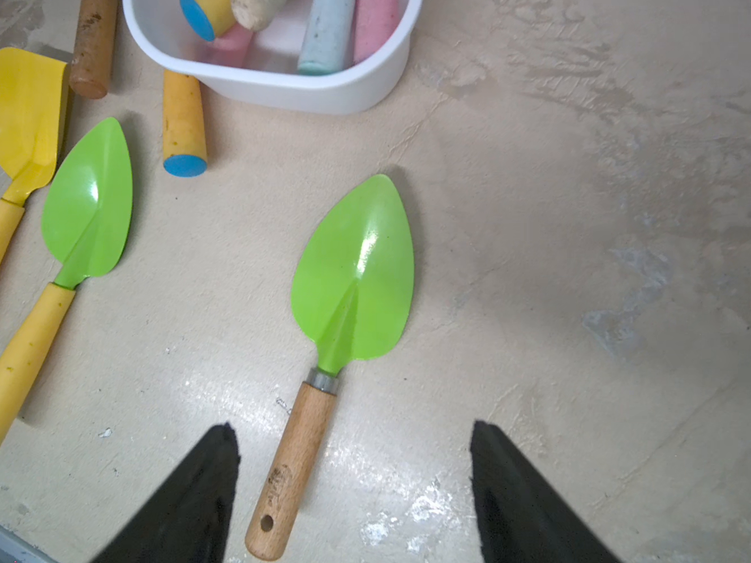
Question: Which way would a fan aimed from the green wooden-handled shovel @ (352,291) at the brown wooden handle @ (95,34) push the air, right or left as seen by the camera?
Answer: left

Question: Measuring each object's horizontal distance from the right edge of the image, which is farther, the brown wooden handle or the green wooden-handled shovel?
Answer: the brown wooden handle

Question: Sorting the brown wooden handle and the green wooden-handled shovel by pixel row counted from the top, largest first, which ends up first in the list: the brown wooden handle or the green wooden-handled shovel?
Answer: the green wooden-handled shovel

